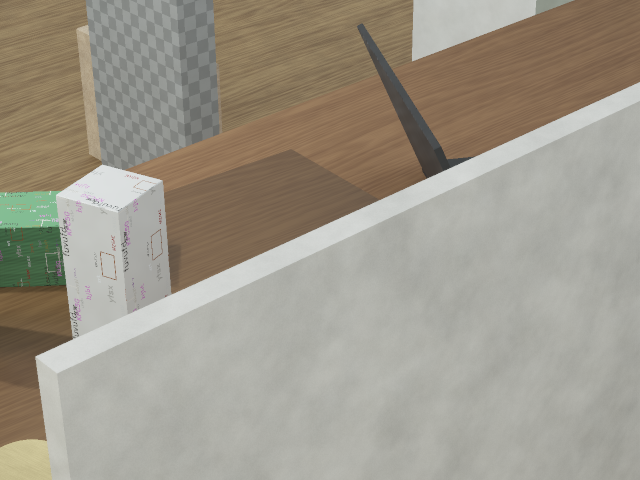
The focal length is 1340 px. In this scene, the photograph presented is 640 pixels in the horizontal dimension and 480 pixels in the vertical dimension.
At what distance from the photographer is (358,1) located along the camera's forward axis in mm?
4376

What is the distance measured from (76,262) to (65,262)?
0.045ft

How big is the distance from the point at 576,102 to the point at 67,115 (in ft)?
6.584

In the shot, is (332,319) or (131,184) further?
(131,184)

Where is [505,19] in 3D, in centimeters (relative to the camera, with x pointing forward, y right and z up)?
(254.7, 35.2, 41.8)

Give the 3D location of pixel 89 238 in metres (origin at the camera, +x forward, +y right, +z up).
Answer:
(1.222, -0.210, 0.001)

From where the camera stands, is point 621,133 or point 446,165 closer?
point 621,133

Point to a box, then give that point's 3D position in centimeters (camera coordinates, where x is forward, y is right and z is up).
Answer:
[113,246], at (121.2, -18.6, -0.6)

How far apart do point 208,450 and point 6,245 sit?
29.71 inches

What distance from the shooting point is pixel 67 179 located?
3294 mm

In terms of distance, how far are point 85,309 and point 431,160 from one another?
1.360 feet

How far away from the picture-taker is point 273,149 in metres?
1.789

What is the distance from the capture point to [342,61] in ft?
12.910

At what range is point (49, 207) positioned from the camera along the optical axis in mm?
1491

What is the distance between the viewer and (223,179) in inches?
67.38

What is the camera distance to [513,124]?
185.1 centimetres

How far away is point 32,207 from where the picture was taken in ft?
4.893

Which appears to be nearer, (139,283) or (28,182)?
(139,283)
